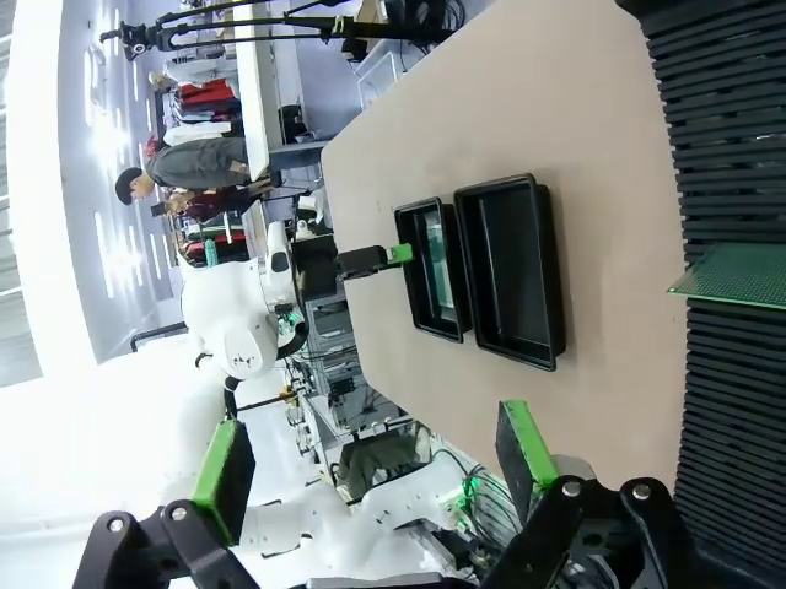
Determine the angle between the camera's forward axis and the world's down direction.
approximately 68°
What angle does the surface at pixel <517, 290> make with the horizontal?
approximately 2°
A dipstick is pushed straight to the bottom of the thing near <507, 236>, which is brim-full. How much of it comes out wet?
approximately 28 millimeters
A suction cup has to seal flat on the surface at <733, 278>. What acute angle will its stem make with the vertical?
approximately 78°
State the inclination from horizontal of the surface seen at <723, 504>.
approximately 2°
